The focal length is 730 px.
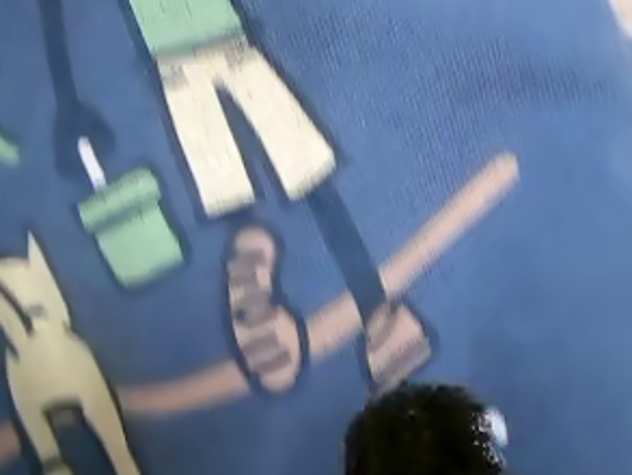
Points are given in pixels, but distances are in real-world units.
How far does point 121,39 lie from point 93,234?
0.123 feet

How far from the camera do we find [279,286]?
0.443 ft

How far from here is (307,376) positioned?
13.4 centimetres

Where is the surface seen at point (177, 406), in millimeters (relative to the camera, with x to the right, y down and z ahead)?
(-25, 30, 135)

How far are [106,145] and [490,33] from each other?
75 mm

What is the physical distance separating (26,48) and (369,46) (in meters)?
0.068

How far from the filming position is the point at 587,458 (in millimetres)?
131

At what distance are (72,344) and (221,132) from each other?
48 millimetres

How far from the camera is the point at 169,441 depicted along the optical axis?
0.135m

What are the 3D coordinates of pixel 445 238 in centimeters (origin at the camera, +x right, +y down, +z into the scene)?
(2.4, 0.0, 13.5)

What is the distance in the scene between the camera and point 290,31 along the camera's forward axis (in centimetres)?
13.5

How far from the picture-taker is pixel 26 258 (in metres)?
0.138

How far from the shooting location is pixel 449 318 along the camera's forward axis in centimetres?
13.4

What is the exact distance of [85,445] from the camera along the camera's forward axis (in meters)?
0.136

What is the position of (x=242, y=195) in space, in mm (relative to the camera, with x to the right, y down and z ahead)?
(-14, -8, 136)

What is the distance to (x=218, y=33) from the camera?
0.445 feet

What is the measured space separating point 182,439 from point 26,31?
8.4cm
